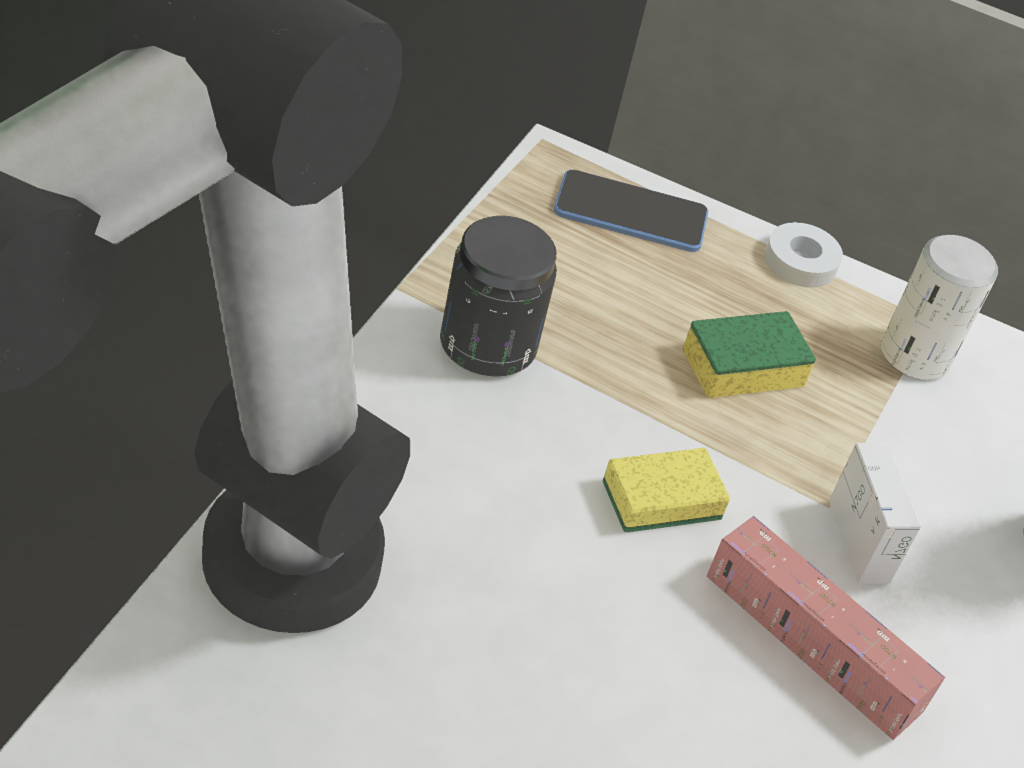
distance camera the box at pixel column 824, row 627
1.18 metres

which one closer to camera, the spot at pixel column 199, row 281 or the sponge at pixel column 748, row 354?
the sponge at pixel column 748, row 354

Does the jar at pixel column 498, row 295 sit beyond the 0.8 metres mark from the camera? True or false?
true

